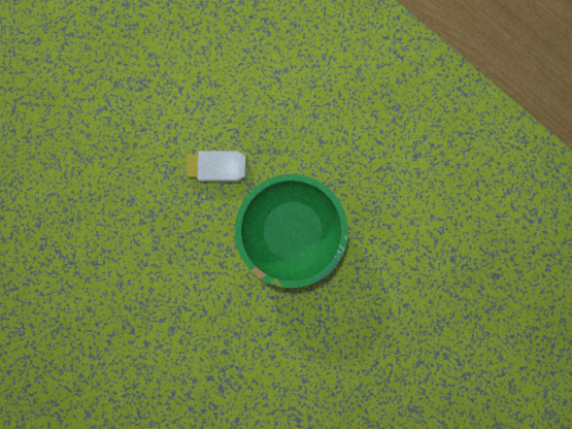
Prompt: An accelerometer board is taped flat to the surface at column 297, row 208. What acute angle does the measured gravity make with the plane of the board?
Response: 89°

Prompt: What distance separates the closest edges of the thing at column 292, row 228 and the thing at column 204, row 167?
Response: 23mm

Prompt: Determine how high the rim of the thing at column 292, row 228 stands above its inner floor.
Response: 27mm

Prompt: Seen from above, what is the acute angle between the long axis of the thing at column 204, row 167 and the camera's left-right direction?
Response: 1°

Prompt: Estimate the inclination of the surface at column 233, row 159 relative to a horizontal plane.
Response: 1°

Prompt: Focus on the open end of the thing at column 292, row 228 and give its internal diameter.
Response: 74mm

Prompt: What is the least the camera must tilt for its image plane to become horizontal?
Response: 4°

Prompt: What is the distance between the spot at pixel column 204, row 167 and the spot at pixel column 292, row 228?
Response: 85mm

